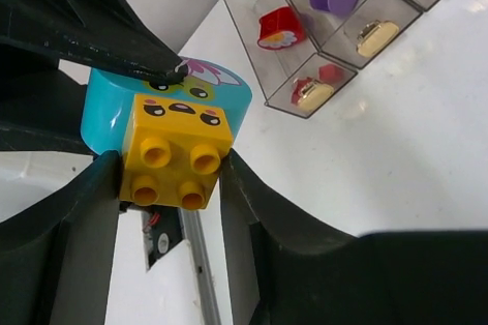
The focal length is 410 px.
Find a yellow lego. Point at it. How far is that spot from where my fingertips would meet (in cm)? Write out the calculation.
Where the fingertips would meet: pixel (171, 157), depth ≈ 14.9 cm
Yellow lego: pixel (178, 140), depth ≈ 12.7 cm
Forward = object depth − fingertip depth = 12.7 − 14.9 = -2.2 cm
Right of the fingertips ≈ 0.3 cm
Down from the fingertips ≈ -0.8 cm
Straight-line distance = √(forward² + right² + down²) = √((-2.2)² + 0.3² + (-0.8)²) = 2.4 cm
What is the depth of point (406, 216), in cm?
34.1
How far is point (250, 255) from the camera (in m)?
0.076
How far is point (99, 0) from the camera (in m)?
0.173
